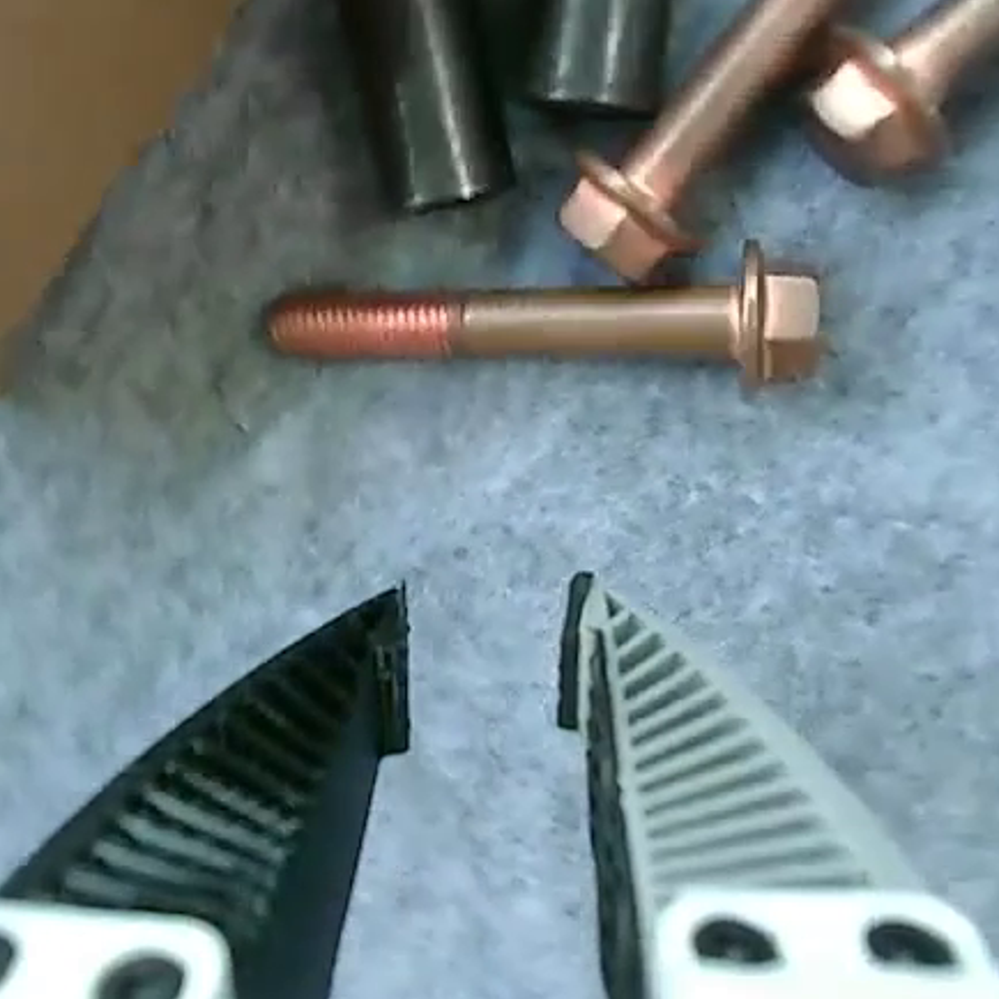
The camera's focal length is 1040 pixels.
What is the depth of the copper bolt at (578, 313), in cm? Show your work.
Real size ≈ 8.1 cm
Endpoints: (268, 313), (818, 313)
Size in the image = 818 − 268 = 550 px
Distance from the camera = focal length × real size / size in the image = 1040 × 8.1 / 550 = 15.3 cm
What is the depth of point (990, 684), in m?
0.154
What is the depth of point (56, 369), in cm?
17.9
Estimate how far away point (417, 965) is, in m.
0.190
